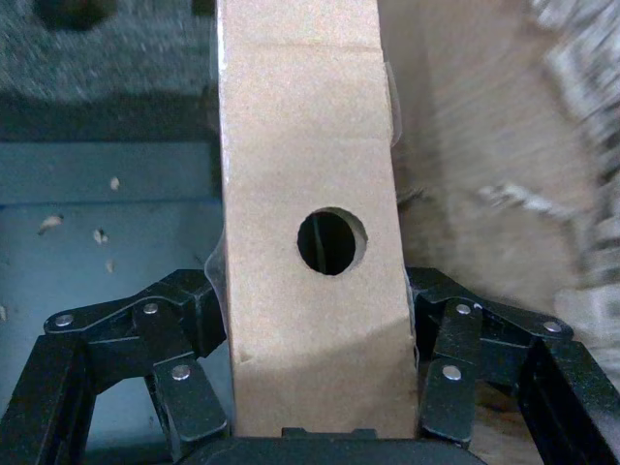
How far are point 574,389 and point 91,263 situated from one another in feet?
0.901

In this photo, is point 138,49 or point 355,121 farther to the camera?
point 138,49

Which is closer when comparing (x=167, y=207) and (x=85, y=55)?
(x=85, y=55)

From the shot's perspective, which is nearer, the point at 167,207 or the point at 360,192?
the point at 360,192

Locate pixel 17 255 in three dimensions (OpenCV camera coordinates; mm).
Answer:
(-193, 15, 265)

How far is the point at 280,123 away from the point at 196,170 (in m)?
0.181

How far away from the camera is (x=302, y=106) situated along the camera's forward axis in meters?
0.120

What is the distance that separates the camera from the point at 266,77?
0.391ft

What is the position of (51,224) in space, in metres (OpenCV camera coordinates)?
(-0.173, -0.006, 0.271)

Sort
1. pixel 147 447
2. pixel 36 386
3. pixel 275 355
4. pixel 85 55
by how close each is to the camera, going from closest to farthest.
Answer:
pixel 36 386 → pixel 275 355 → pixel 85 55 → pixel 147 447

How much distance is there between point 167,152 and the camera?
0.279 m

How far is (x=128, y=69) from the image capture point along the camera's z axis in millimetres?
213

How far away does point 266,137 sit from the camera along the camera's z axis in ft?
0.382

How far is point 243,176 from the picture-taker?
113 mm

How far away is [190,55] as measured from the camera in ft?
0.719

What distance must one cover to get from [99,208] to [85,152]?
0.038 meters

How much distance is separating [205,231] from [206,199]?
0.023m

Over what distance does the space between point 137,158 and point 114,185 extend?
23 mm

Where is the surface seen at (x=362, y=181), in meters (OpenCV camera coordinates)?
(0.015, -0.014, 0.121)

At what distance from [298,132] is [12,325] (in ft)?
0.833

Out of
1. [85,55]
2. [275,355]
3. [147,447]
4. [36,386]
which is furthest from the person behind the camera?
[147,447]

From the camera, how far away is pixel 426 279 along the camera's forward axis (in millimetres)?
135

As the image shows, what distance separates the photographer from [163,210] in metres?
0.289
